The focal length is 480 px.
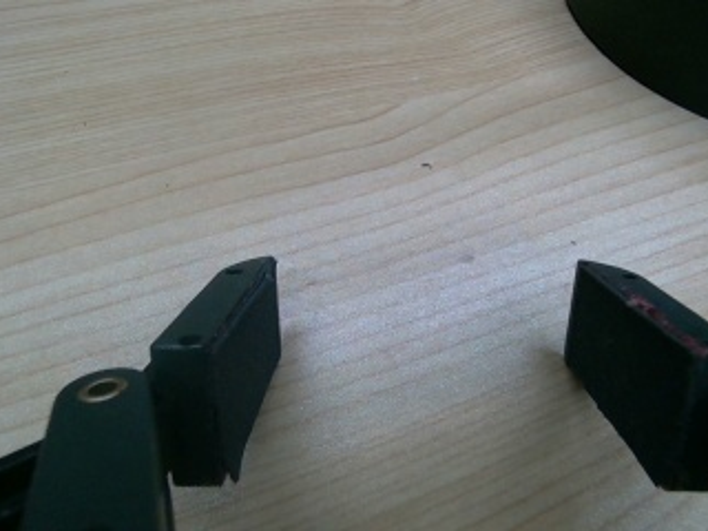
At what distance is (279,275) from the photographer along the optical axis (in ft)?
0.393

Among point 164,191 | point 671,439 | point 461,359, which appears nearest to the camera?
point 671,439

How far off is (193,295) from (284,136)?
0.179ft

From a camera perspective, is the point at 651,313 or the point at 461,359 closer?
the point at 651,313

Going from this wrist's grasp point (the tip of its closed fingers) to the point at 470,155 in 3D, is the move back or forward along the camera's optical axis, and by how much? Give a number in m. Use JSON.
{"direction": "forward", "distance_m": 0.026}

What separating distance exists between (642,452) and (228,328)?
62mm

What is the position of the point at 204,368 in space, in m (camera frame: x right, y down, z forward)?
(-0.020, 0.014, 0.065)

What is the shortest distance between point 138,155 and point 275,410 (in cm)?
8.4

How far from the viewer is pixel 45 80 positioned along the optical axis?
15.5 cm

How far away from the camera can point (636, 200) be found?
0.427ft

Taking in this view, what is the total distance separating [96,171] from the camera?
0.137m

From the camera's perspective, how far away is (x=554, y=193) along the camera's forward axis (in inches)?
5.19

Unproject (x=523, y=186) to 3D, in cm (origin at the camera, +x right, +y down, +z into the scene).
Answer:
(4.8, -2.2, 13.3)

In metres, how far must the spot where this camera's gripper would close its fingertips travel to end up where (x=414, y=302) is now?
0.004

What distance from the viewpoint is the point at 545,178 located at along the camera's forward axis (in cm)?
13.4

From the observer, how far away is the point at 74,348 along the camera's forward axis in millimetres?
113

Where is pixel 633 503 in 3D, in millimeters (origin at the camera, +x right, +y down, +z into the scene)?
(57, 48, 94)

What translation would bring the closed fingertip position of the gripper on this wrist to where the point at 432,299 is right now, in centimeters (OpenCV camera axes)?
(0.4, 0.1, 0.4)

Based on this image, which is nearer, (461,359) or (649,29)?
(461,359)

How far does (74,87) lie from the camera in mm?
154

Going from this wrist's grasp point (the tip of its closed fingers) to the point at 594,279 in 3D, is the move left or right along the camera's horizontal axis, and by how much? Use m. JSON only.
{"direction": "right", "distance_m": 0.025}

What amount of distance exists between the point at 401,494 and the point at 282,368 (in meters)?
0.037

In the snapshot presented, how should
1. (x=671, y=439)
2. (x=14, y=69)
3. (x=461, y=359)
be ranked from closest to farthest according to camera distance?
(x=671, y=439) → (x=461, y=359) → (x=14, y=69)

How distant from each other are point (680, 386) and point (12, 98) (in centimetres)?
18.5

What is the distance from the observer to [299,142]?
0.464ft

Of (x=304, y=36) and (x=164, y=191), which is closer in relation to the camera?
(x=164, y=191)

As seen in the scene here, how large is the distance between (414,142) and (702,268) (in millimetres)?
84
